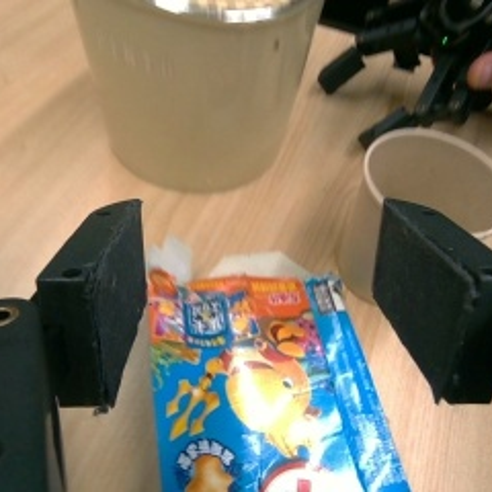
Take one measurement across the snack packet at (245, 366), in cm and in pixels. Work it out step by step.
Physical span ≈ 11.0 cm
Opposite edges: (152, 366), (365, 366)
Span in pixels = 365 - 152 = 213 px
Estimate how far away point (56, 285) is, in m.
0.08
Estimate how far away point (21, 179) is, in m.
0.30
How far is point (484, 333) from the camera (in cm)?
7.8
